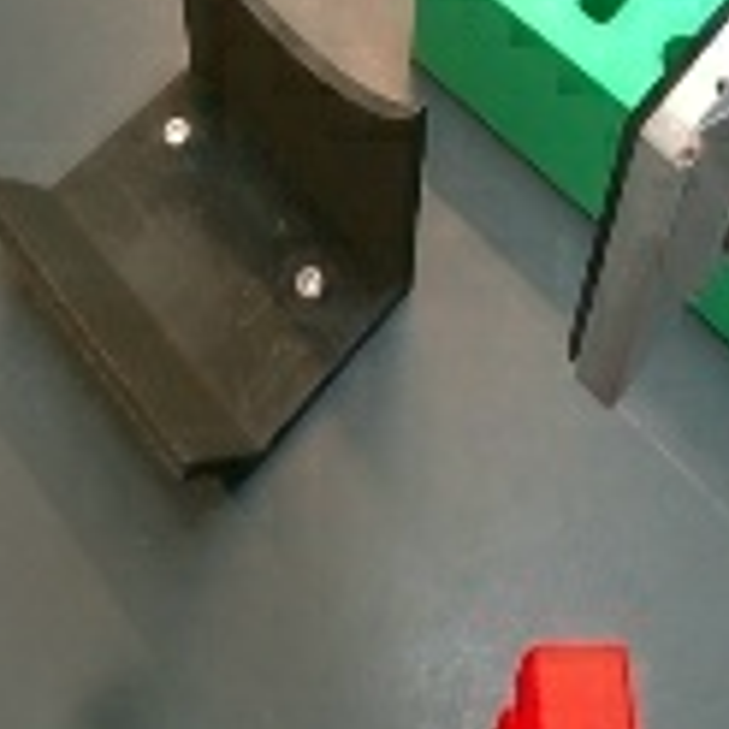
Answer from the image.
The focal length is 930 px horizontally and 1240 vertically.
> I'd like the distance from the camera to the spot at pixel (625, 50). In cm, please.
That's 32.5 cm.
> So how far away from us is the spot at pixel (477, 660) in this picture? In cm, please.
It's 29.1 cm away.
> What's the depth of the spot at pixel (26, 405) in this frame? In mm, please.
The camera is 321 mm from the spot at pixel (26, 405).
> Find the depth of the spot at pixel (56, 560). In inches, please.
Approximately 11.8 in.
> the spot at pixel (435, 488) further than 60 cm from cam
no
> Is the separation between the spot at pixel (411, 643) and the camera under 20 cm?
no
